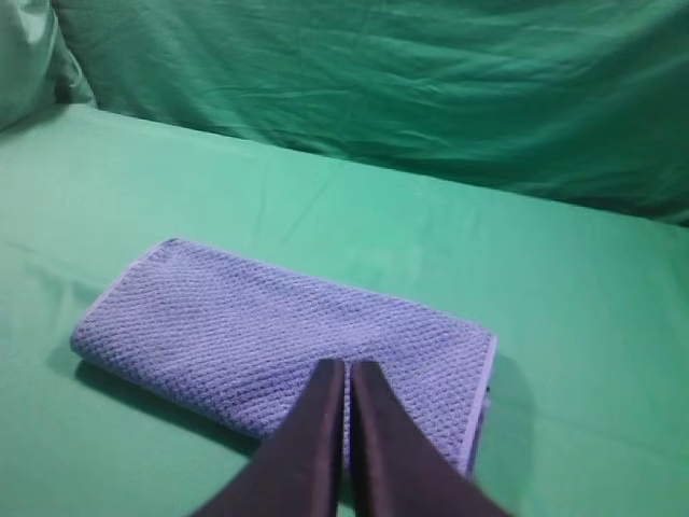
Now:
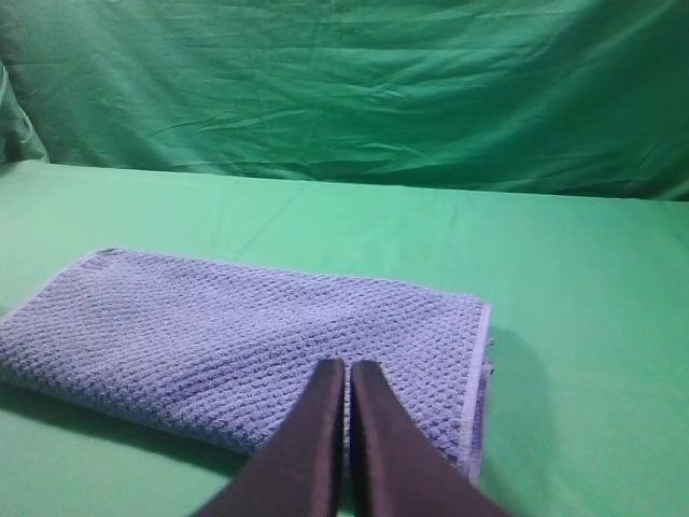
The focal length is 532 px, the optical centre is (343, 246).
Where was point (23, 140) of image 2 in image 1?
[72, 84]
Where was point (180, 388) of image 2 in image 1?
[238, 394]
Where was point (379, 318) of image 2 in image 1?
[402, 343]
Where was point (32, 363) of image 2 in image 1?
[117, 356]
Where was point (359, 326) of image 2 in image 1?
[384, 351]
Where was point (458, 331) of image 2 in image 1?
[466, 367]
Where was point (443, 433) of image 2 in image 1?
hidden
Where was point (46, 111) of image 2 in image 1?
[95, 57]
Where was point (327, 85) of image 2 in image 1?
[370, 72]
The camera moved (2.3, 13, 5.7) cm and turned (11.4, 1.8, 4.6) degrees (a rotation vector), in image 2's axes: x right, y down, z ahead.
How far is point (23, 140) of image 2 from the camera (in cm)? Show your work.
Same point in image 1: (72, 84)
Lens distortion: small
Corrected for the turn = (72, 84) rotated by (-11.4, -1.8, -4.6) degrees = (53, 215)
Disparity in y = 215 - 140 = 75 px
Pixels from centre = 215 - 246 = -31 px
Depth = (focal length * move down - pixels from centre * move ahead) / disparity = (532 * 13 - (-31) * 5.7) / 75 = (6916 - (-176.7)) / 75 = 7092.7 / 75 = 94.6 cm
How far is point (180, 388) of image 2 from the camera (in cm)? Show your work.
Same point in image 1: (238, 394)
Lens distortion: small
Corrected for the turn = (238, 394) rotated by (-11.4, -1.8, -4.6) degrees = (229, 528)
Disparity in y = 528 - 388 = 140 px
Pixels from centre = 528 - 246 = 282 px
Depth = (focal length * move down - pixels from centre * move ahead) / disparity = (532 * 13 - 282 * 5.7) / 140 = (6916 - 1607.4) / 140 = 5308.6 / 140 = 37.9 cm
